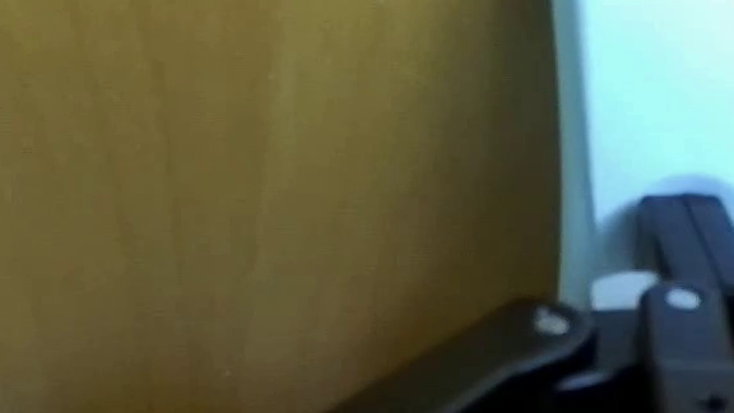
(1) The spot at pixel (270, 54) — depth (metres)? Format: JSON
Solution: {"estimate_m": 0.203}
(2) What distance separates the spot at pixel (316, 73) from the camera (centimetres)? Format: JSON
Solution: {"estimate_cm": 20.4}
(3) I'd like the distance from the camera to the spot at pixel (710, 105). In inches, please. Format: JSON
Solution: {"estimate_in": 6.3}
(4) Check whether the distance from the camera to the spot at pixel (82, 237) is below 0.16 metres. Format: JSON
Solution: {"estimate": false}
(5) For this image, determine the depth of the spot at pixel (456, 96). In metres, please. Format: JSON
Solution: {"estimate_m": 0.199}
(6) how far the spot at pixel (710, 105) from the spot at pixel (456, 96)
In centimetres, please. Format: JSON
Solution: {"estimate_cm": 5.8}
